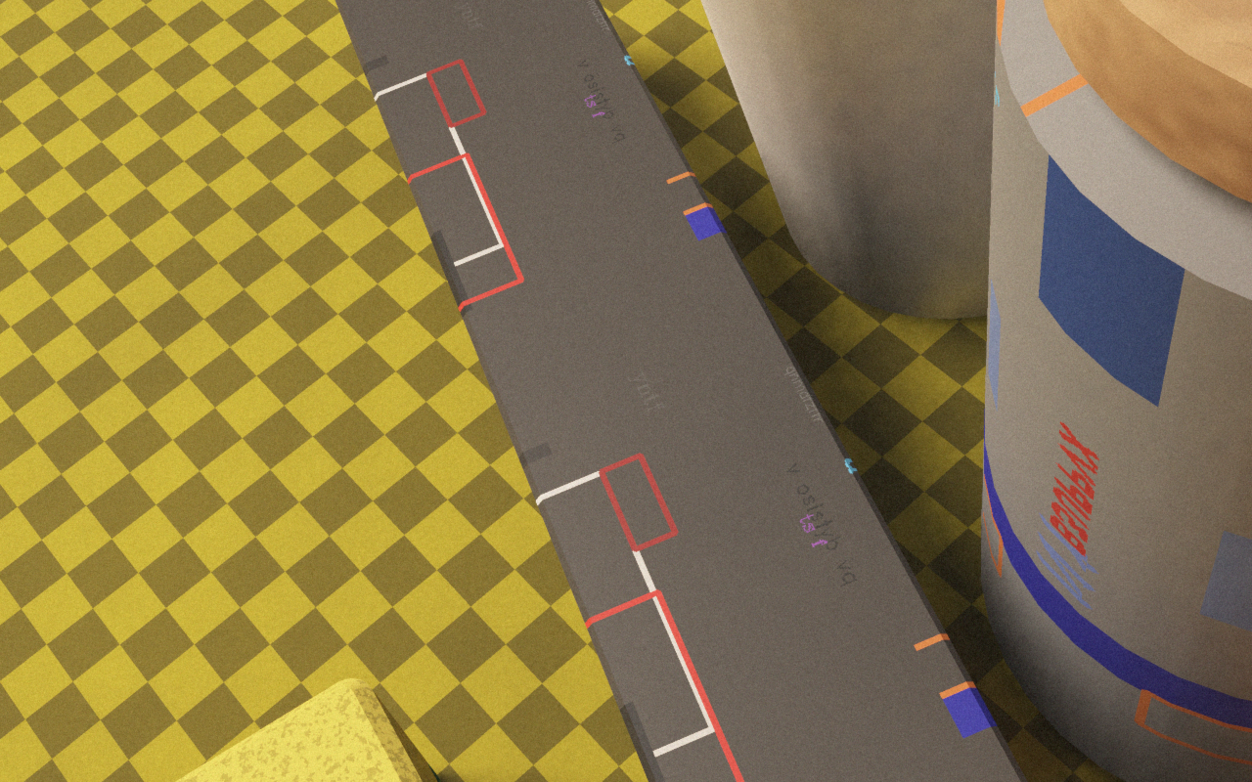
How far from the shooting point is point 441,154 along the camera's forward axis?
23.2 centimetres

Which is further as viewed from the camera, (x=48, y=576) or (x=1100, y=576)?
(x=48, y=576)

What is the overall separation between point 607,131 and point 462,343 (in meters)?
0.059

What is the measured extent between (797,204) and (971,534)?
56 millimetres

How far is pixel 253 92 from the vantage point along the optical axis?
12.42 inches

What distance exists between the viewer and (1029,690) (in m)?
0.216

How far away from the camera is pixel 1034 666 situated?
0.683ft

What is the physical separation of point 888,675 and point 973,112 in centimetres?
7.5

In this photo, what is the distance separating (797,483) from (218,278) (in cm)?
13.8

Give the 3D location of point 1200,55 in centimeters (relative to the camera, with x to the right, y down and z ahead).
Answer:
(4.0, -2.3, 11.2)

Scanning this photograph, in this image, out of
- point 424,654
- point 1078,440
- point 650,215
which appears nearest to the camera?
point 1078,440

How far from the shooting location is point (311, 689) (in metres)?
0.244

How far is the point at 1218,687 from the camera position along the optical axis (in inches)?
6.91

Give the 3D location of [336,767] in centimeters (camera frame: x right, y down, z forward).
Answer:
(-3.5, 4.6, 19.8)

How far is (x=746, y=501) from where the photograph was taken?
0.193 meters

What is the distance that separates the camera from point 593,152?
22.7 cm

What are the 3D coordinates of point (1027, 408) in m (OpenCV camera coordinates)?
(0.041, 0.002, 0.166)

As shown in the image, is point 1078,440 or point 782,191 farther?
point 782,191

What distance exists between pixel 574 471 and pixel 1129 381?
0.252ft

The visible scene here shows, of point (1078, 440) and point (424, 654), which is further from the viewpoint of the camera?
point (424, 654)

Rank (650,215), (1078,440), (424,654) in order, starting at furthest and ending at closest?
(424,654)
(650,215)
(1078,440)

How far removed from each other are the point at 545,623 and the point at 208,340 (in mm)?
85

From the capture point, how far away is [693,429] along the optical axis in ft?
0.656
